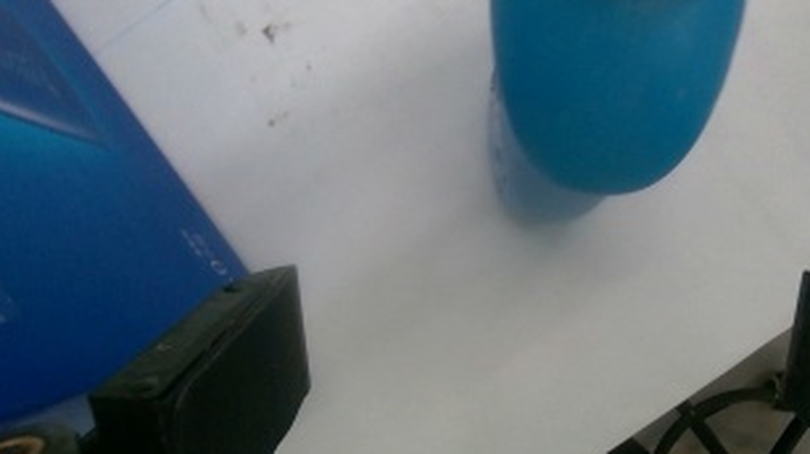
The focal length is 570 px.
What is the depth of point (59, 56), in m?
0.236
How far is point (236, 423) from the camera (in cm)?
7.6
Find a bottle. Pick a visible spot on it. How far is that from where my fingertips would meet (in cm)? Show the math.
Where the fingertips would meet: at (534, 294), depth ≈ 11.4 cm
Bottle: at (618, 75), depth ≈ 10.6 cm
Ahead = object depth − fingertip depth = 10.6 − 11.4 = -0.8 cm
Right of the fingertips ≈ 1.5 cm
Down from the fingertips ≈ -4.1 cm
Total distance = √(ahead² + right² + down²) = √((-0.8)² + 1.5² + (-4.1)²) = 4.4 cm
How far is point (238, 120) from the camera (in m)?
0.272
